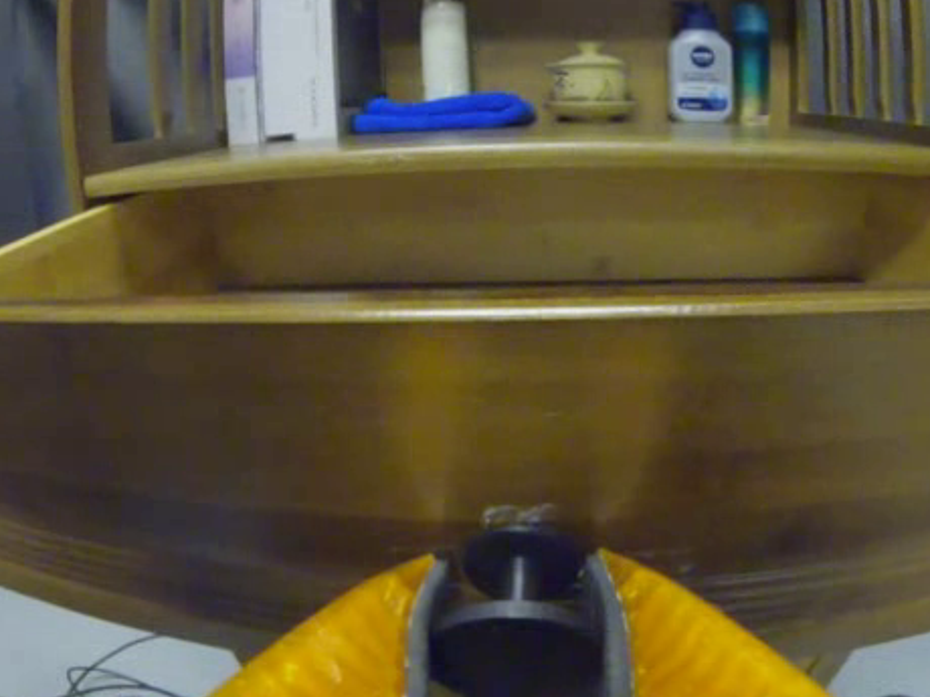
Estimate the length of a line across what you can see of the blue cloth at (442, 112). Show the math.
Actual size ≈ 14.5 cm
Opposite edges: (356, 116), (532, 109)
Size in pixels = √((532 - 356)² + (116 - 109)²) = 176 px
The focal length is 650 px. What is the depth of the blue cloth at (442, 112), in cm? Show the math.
Distance = focal length × actual size / size in pixels = 650 × 14.5 / 176 = 53.6 cm
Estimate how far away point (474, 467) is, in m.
0.14
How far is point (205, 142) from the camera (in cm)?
46.2
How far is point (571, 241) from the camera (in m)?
0.42
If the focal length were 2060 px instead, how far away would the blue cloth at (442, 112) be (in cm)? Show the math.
Distance = focal length × actual size / size in pixels = 2060 × 14.5 / 176 = 169.7 cm
